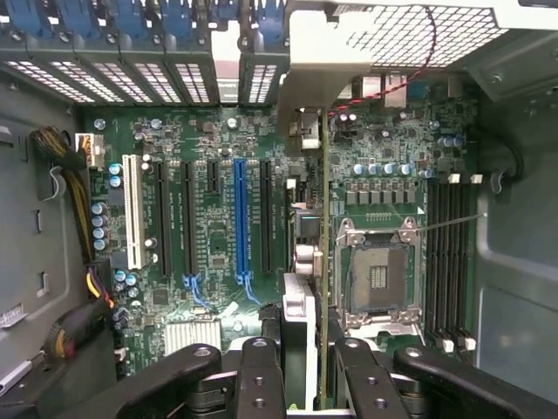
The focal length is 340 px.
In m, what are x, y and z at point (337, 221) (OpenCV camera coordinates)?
(0.050, 0.006, 0.287)

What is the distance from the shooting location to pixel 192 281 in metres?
0.268

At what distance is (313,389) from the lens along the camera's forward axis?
0.406ft

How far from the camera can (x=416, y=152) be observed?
0.954 feet

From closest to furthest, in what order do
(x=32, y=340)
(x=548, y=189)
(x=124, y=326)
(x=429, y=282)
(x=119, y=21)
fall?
(x=119, y=21) → (x=32, y=340) → (x=548, y=189) → (x=124, y=326) → (x=429, y=282)

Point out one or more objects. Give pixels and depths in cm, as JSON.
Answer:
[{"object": "bare CPU socket", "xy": [377, 271], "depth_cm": 29.4}, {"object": "gpu", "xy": [323, 227], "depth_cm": 13.2}]

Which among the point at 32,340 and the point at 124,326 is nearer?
the point at 32,340

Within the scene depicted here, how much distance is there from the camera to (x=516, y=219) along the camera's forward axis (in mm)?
263

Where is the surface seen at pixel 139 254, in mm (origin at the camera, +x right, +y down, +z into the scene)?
(-104, 31, 257)

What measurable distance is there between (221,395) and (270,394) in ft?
0.083

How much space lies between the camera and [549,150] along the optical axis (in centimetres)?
23.2

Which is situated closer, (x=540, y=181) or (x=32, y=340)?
(x=32, y=340)

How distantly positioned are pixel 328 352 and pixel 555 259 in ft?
0.672

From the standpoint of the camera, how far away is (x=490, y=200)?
28.9 cm

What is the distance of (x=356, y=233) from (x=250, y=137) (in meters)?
0.116

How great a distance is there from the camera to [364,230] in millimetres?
288

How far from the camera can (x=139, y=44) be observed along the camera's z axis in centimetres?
15.7

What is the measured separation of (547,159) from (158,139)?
11.09 inches
